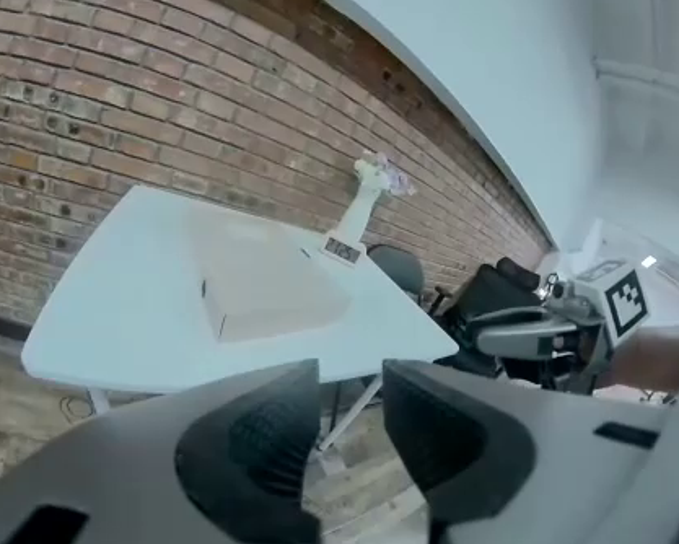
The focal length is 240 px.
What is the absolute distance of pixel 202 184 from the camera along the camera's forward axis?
0.670 meters

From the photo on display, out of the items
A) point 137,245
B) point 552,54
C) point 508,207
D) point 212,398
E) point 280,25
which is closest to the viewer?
point 212,398

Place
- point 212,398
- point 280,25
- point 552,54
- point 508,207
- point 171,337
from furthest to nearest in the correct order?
point 508,207 > point 552,54 > point 280,25 > point 171,337 > point 212,398

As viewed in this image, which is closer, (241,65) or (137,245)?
(137,245)

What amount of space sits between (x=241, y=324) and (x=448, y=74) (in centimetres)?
96.6

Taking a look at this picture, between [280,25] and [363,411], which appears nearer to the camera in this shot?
[280,25]

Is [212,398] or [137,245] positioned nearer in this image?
[212,398]

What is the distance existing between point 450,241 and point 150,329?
147.2 centimetres

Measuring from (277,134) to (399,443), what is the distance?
80.0 cm

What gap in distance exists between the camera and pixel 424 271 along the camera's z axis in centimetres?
144.2

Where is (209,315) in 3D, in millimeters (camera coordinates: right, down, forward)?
(-193, 68, 349)

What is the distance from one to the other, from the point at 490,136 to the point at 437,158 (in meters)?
0.276

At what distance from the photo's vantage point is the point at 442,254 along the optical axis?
4.722 feet

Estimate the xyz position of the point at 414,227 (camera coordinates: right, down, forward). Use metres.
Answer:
(0.378, -0.222, 1.191)

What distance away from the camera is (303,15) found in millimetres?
491

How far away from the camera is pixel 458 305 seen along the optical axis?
5.816 ft

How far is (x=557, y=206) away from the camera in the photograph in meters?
1.742

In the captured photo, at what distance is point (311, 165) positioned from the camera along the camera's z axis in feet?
2.585

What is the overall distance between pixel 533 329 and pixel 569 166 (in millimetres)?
2406

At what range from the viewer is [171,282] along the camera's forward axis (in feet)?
1.230

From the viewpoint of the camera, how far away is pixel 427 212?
1.178 m

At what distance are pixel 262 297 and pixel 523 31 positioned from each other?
59.33 inches

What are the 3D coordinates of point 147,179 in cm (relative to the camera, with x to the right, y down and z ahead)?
(-56.4, -24.8, 58.7)
